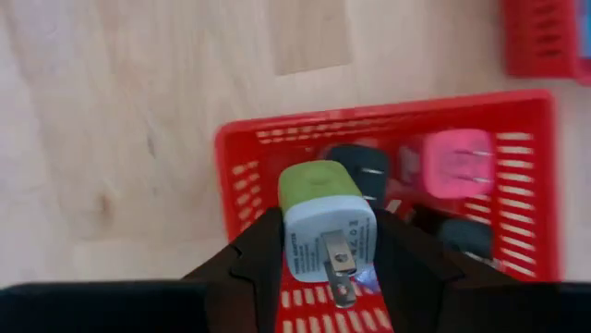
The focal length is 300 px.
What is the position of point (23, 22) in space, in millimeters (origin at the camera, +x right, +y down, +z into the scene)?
(-149, -79, 161)

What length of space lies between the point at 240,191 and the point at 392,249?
0.077 m

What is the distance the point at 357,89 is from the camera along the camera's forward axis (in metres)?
0.179

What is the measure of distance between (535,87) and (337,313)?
18.6cm

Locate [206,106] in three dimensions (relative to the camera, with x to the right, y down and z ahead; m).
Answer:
(-0.053, -0.036, 0.174)

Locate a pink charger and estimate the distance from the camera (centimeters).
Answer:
(457,161), 14.6 centimeters

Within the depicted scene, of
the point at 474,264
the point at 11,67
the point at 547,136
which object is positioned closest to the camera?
the point at 474,264

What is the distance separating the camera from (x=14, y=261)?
174 millimetres

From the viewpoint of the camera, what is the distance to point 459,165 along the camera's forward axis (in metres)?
0.146

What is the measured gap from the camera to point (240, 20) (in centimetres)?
17.0

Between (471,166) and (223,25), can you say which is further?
(223,25)

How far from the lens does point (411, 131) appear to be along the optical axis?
17.0cm

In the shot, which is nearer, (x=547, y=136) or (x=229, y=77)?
(x=547, y=136)

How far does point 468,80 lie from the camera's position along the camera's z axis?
18.4cm

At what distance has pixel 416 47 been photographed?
179mm

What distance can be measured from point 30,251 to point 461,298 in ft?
0.735

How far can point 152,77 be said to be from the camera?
0.170 meters

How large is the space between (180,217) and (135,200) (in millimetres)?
28
